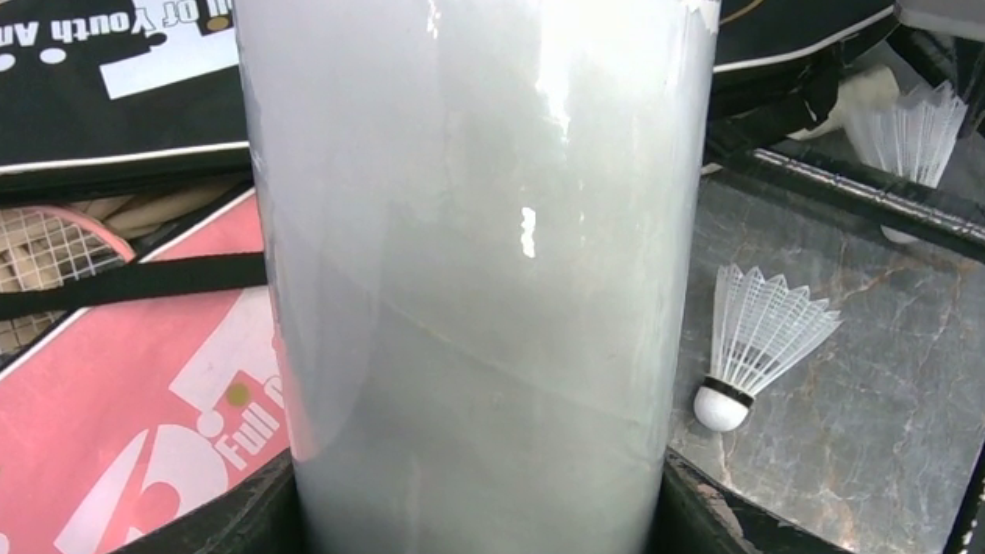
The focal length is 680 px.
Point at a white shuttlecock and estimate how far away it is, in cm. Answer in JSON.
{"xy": [904, 134], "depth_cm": 37.0}
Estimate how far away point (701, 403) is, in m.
0.343
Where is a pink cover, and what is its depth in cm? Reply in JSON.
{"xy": [127, 420], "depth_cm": 32.5}
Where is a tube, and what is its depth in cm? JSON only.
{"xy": [476, 122], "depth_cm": 6.9}
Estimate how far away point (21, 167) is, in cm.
32.5
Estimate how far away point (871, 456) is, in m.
0.351
